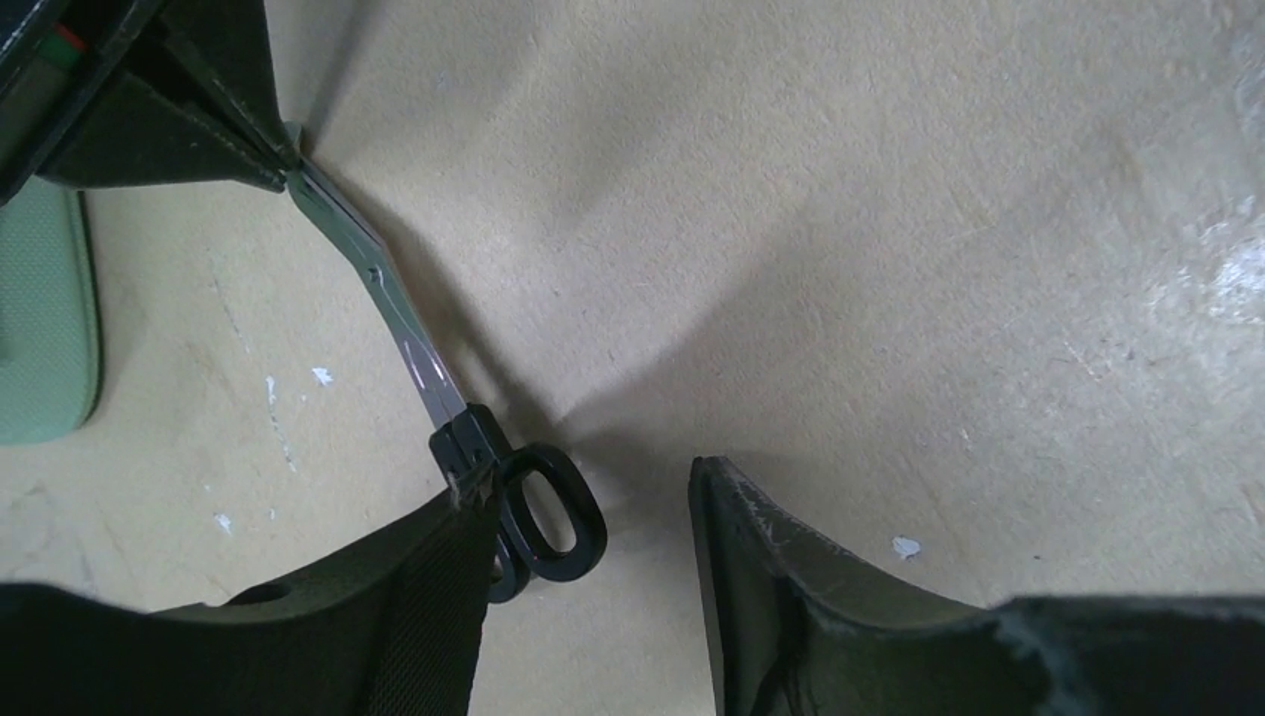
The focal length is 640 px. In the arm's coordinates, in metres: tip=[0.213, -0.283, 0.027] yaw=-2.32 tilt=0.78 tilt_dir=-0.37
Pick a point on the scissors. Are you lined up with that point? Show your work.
Scissors: at (472, 448)
Spot straight below the gripper: (630, 457)
Offset right in the picture ≈ -0.038 m
Offset up in the picture ≈ 0.001 m
Picture right, in the arm's axes = (cos(yaw), sin(yaw)) = (cos(-2.32), sin(-2.32)) = (-0.681, -0.732)
Picture up, in the arm's axes = (-sin(yaw), cos(yaw)) = (0.732, -0.681)
Move = offset right · picture right + offset up · picture up = -0.038 · (-0.681, -0.732) + 0.001 · (0.732, -0.681) = (0.027, 0.027) m
Goal = tip + move = (0.213, -0.283) + (0.027, 0.027) = (0.240, -0.256) m
Distance to move = √(0.027² + 0.027²) = 0.038 m
Lined up (within 0.02 m)? 0.038 ≥ 0.02, so no
